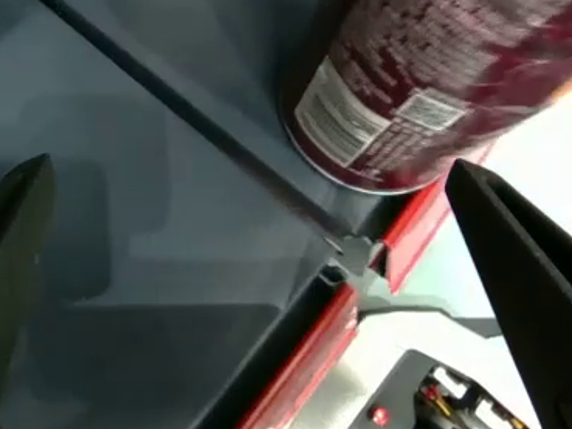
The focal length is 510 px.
[request] What distance separates pixel column 227, row 51 from the camera (cm)? Roughly is fine. Don't use digits.
[reply] eighteen centimetres
[request] What's the depth to pixel column 169, row 93 (cm)? Roughly is fine. Don't use digits.
[reply] seventeen centimetres
[request] If you stretched a string from pixel column 478, row 236 straight to pixel column 115, row 197, how long would it be (cm)? Roughly is fine. Don't use digits.
[reply] ten centimetres
[request] How far off is pixel column 115, row 197 from whoever took this picture (cm)? Roughly is fine. Don't use digits.
[reply] sixteen centimetres
